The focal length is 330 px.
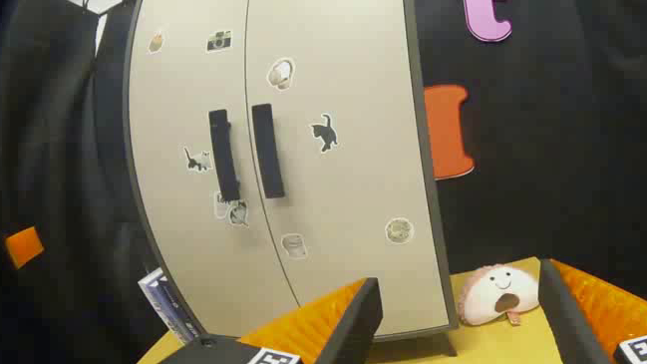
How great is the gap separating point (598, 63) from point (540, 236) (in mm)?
758

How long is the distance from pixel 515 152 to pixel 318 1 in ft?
2.751

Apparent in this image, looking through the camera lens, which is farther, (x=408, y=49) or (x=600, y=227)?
(x=600, y=227)

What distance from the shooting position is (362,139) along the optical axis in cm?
47.8

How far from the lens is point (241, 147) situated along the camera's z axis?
0.512m

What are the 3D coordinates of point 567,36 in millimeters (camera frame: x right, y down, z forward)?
(808, -581, 746)

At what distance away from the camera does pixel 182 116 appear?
1.716 ft

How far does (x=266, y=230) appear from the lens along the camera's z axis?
0.532m

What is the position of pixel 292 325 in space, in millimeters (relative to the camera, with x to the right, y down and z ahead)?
(-18, 65, 118)

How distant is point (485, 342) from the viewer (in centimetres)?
60.3

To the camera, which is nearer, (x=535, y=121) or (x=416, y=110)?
(x=416, y=110)

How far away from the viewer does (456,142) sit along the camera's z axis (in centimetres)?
91.6

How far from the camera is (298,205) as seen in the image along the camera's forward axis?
20.25 inches

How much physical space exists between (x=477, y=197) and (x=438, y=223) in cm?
56.8

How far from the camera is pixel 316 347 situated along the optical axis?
0.101 meters

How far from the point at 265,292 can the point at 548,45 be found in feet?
3.946

